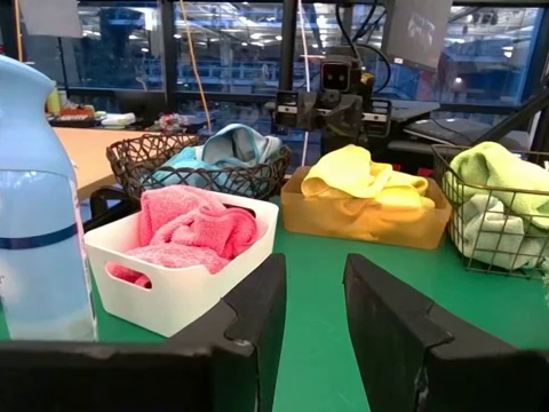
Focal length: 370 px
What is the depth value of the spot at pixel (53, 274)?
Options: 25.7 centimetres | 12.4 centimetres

25.7 centimetres

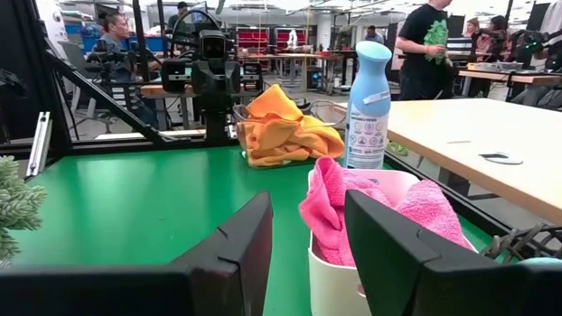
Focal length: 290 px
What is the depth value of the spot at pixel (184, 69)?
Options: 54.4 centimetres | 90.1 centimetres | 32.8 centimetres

54.4 centimetres

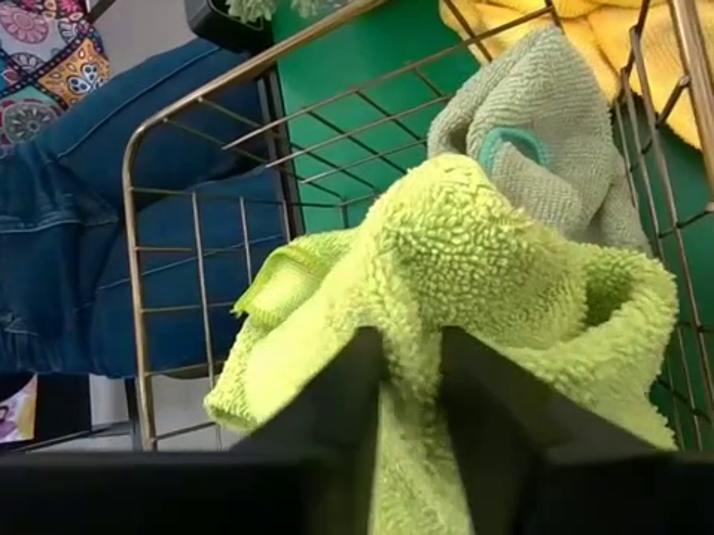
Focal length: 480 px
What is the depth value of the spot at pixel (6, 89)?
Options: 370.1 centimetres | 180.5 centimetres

180.5 centimetres

